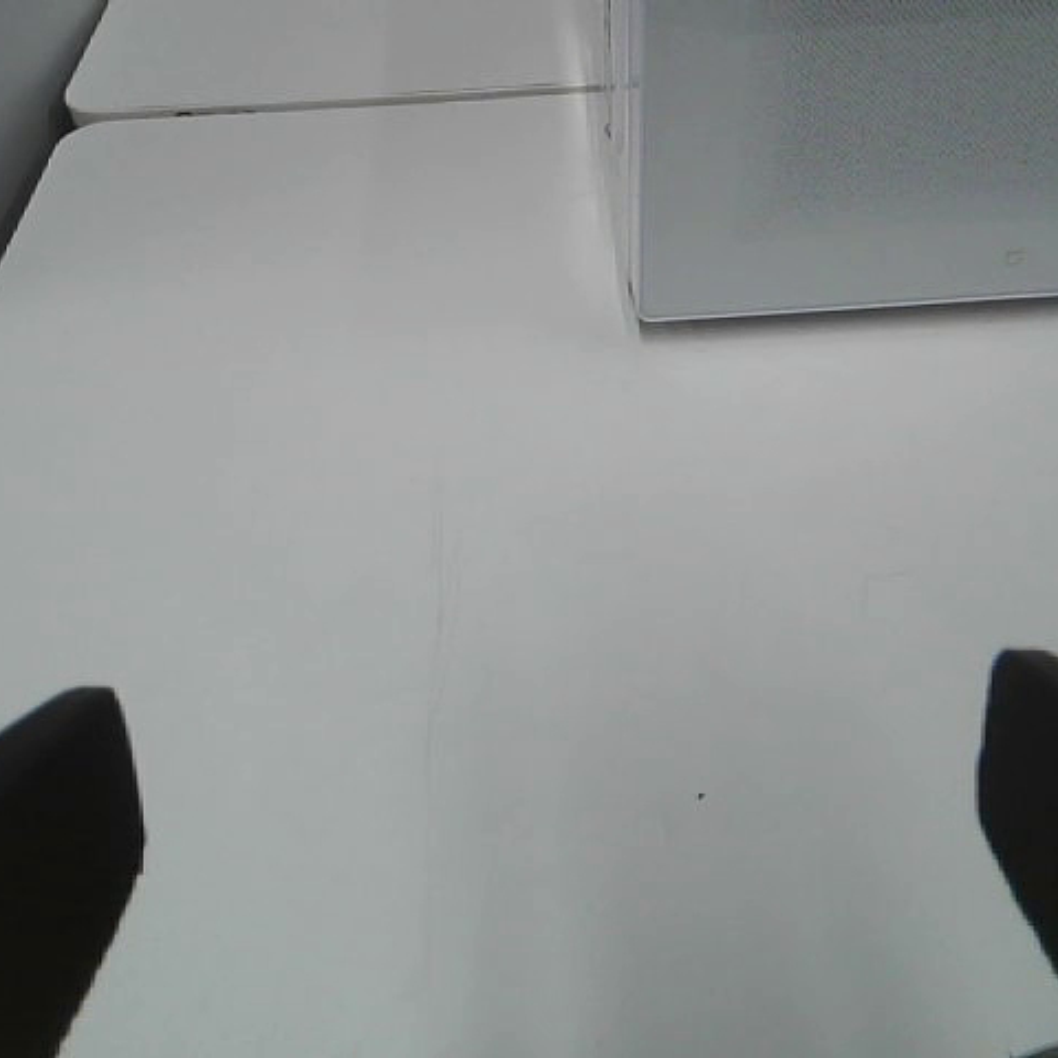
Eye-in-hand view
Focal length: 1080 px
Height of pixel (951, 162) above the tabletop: 9.1 centimeters
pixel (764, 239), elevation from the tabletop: 5.9 centimeters
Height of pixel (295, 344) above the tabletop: 0.0 centimeters
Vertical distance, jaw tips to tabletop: 24.9 centimeters
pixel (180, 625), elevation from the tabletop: 0.0 centimeters
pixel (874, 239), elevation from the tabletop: 5.3 centimeters
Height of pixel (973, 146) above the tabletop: 9.8 centimeters
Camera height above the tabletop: 36.0 centimeters
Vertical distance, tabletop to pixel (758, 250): 5.2 centimeters
